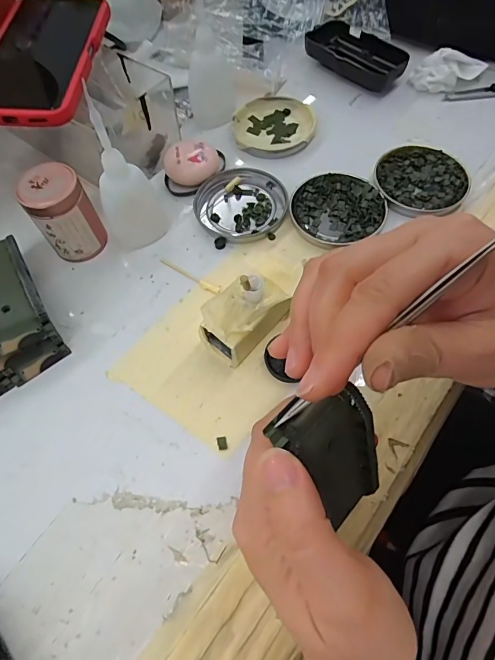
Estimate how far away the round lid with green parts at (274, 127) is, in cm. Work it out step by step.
Edges: (232, 127), (315, 127)
Real size ≈ 8.2 cm
Size in pixels = 315 - 232 = 83 px
Focal length ≈ 400 px
Distance from the camera = focal length · real size / size in pixels = 400 · 8.2 / 83 = 39.5 cm
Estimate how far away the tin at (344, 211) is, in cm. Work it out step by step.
Edges: (289, 210), (388, 210)
Real size ≈ 8.4 cm
Size in pixels = 388 - 289 = 99 px
Distance from the camera = focal length · real size / size in pixels = 400 · 8.4 / 99 = 33.9 cm
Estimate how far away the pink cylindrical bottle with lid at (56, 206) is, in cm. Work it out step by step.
Edges: (34, 166), (88, 260)
Real size ≈ 8.5 cm
Size in pixels = √((88 - 34)² + (260 - 166)²) = 108 px
Distance from the camera = focal length · real size / size in pixels = 400 · 8.5 / 108 = 31.5 cm
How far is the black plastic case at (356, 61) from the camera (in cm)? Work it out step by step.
Edges: (308, 31), (399, 77)
Real size ≈ 10.9 cm
Size in pixels = √((399 - 308)² + (77 - 31)²) = 102 px
Distance from the camera = focal length · real size / size in pixels = 400 · 10.9 / 102 = 42.7 cm
